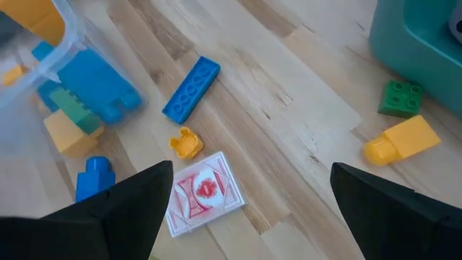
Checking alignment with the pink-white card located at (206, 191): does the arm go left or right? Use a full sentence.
Aligning the TCP with the pink-white card located at (206, 191) requires a shift to the left.
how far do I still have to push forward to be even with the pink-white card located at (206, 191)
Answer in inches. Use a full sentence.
The gripper's remaining advance to be level with the pink-white card located at (206, 191) is 5.1 in.
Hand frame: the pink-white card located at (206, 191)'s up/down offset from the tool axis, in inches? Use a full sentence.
In the wrist camera image, the vertical offset of the pink-white card located at (206, 191) from the gripper's pointing line is 4.0 in down.
